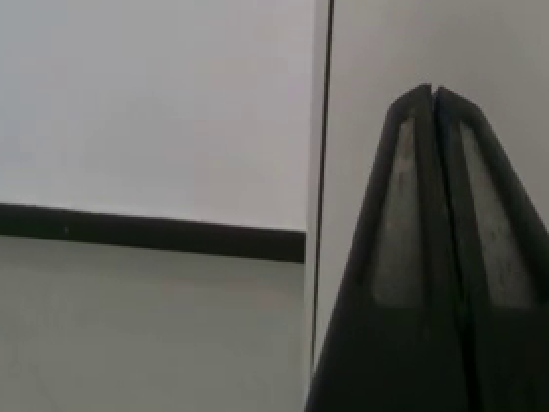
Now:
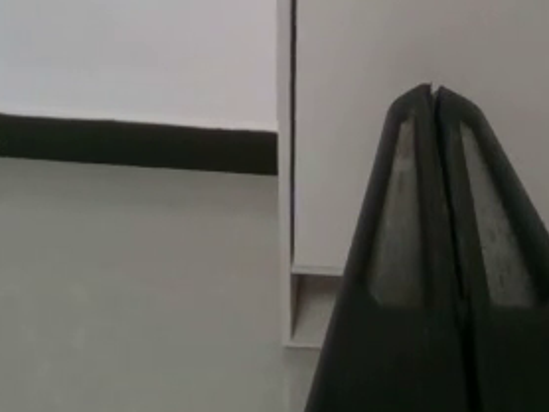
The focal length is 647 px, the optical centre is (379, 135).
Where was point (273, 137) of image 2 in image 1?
[303, 234]
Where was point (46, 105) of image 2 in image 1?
[113, 205]
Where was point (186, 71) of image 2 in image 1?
[230, 185]
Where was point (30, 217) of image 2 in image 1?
[99, 298]
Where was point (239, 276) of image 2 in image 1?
[270, 356]
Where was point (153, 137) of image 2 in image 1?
[199, 231]
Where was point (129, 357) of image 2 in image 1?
out of view
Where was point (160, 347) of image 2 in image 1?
out of view
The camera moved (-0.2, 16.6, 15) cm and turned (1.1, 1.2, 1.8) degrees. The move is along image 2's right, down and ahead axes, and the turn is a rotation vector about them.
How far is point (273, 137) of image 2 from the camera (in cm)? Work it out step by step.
Same point in image 1: (303, 234)
Lens distortion: small
Without the rotation = (303, 234) rotated by (-1.1, -1.2, -1.8) degrees = (292, 250)
Disparity in y = 250 − 137 = 113 px
Pixels from centre = 250 − 135 = 115 px
Depth = (focal length × move down − pixels from centre × move ahead) ÷ disparity = (647 × 16.6 − 115 × 15) ÷ 113 = (10740.2 − 1725) ÷ 113 = 9015.2 ÷ 113 = 79.8 cm
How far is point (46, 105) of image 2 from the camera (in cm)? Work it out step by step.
Same point in image 1: (113, 205)
Lens distortion: small
Without the rotation = (113, 205) rotated by (-1.1, -1.2, -1.8) degrees = (99, 227)
Disparity in y = 227 − 105 = 122 px
Pixels from centre = 227 − 135 = 92 px
Depth = (focal length × move down − pixels from centre × move ahead) ÷ disparity = (647 × 16.6 − 92 × 15) ÷ 122 = (10740.2 − 1380) ÷ 122 = 9360.2 ÷ 122 = 76.7 cm
